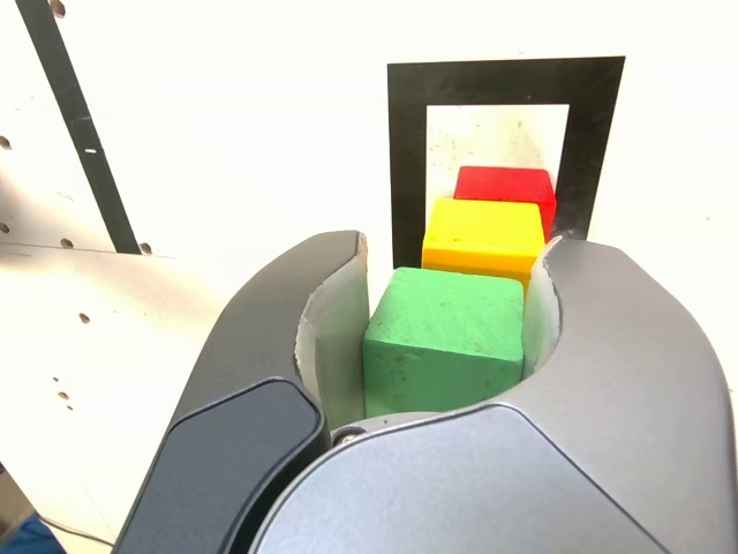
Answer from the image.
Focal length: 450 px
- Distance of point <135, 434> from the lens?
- ~42 cm.
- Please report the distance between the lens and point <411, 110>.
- ~21 cm.
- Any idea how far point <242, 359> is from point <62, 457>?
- ~54 cm.
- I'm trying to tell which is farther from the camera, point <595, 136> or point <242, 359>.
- Point <595, 136>.
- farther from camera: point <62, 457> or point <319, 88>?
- Point <62, 457>.
